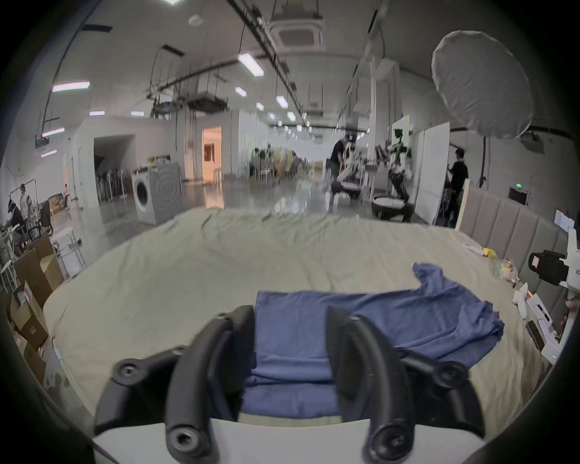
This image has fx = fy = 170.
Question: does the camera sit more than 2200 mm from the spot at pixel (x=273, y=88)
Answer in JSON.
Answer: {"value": true}

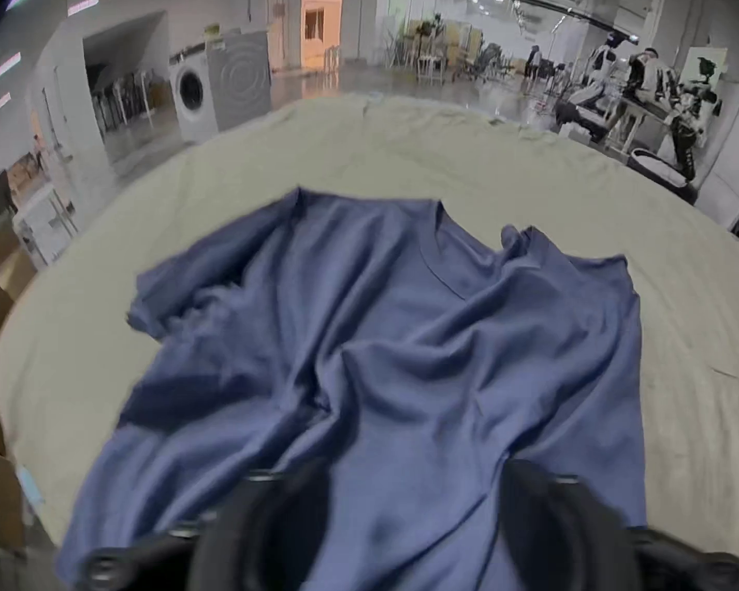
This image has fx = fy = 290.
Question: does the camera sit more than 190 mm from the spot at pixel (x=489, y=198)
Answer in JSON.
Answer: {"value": true}

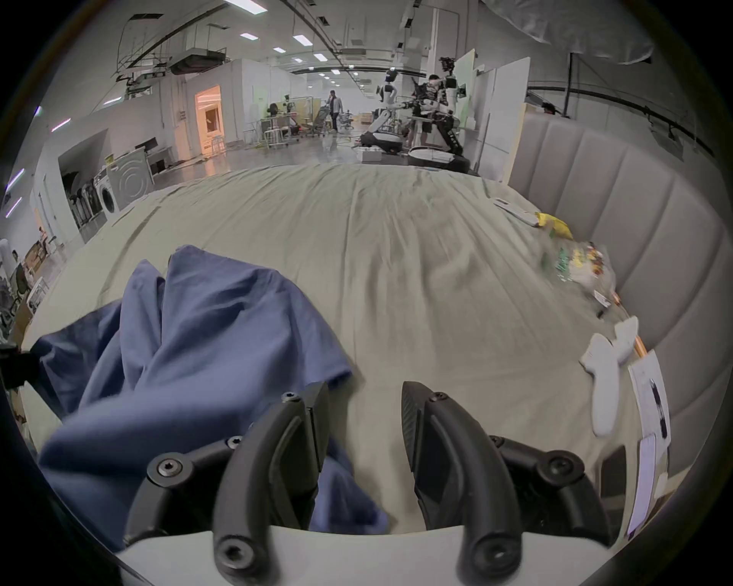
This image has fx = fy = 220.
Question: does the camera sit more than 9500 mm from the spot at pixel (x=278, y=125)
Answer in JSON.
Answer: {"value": false}

